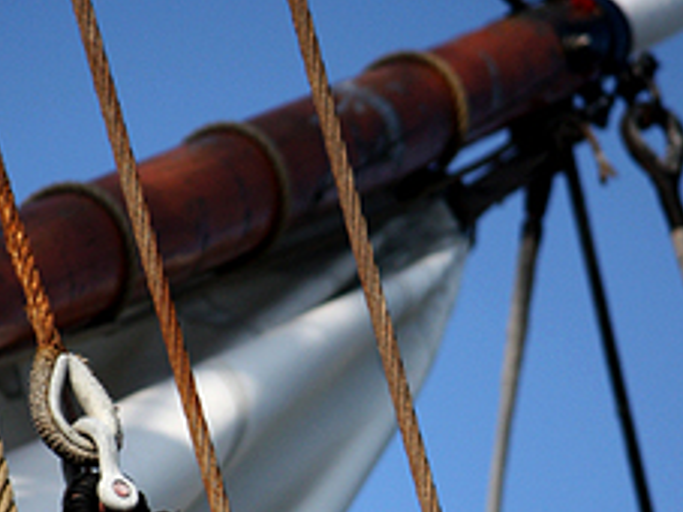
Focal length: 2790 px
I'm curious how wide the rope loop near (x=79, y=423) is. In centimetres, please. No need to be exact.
7cm.

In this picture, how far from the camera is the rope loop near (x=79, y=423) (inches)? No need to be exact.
95in.

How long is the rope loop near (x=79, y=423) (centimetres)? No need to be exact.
16cm.

